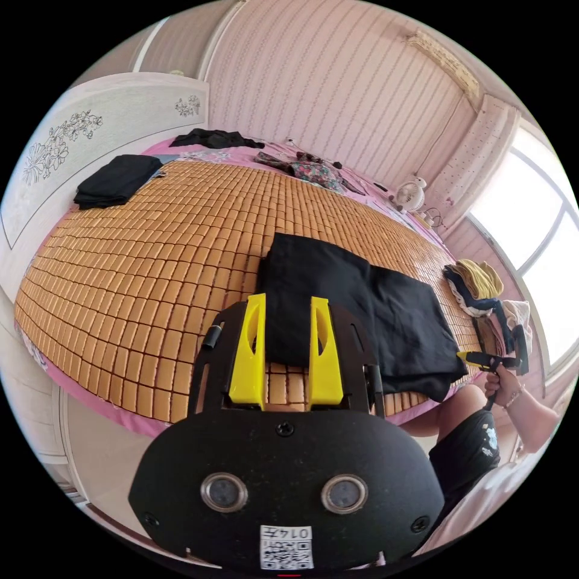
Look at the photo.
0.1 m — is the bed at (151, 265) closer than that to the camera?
No.

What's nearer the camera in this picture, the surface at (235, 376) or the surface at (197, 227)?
That's the surface at (235, 376).

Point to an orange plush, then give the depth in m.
I don't see any orange plush in this image.

